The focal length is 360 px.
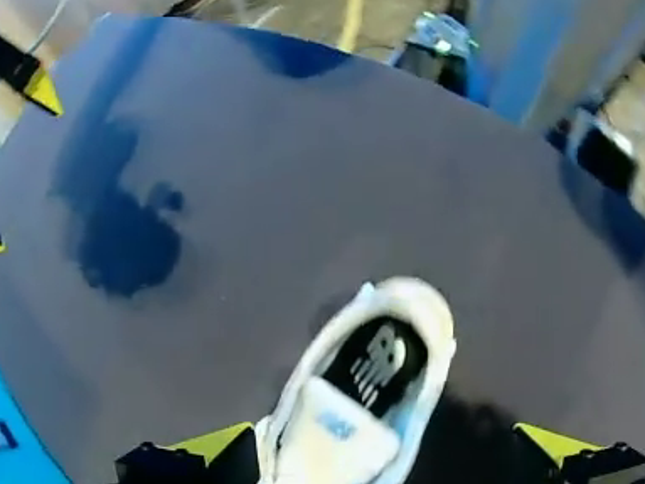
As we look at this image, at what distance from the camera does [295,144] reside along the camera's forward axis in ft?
1.228

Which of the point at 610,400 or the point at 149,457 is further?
the point at 610,400

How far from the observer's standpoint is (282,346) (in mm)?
307

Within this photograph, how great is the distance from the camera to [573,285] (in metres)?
0.281

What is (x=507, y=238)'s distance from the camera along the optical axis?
30.6 cm

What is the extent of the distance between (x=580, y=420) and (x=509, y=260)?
174mm

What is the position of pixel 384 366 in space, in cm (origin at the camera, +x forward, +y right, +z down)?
(25.0, 4.5, 9.2)

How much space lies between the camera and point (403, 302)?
198mm

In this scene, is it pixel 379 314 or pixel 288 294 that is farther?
pixel 288 294

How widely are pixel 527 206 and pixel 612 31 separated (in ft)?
1.401

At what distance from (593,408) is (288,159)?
0.400 m

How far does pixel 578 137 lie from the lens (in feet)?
2.569

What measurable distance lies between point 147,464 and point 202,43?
0.564m

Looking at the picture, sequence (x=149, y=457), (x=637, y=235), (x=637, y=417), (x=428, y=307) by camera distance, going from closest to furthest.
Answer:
(x=149, y=457), (x=428, y=307), (x=637, y=417), (x=637, y=235)

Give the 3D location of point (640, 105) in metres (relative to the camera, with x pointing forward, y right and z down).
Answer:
(1.185, 1.556, -0.805)

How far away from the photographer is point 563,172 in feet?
1.049

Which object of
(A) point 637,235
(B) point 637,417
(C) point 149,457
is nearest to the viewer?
(C) point 149,457

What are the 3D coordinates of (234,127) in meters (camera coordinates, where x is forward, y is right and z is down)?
(0.396, -0.105, -0.135)

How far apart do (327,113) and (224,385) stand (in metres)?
0.298

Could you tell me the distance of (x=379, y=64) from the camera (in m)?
0.398

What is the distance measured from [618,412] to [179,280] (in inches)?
18.48

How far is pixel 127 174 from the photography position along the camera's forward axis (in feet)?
1.334
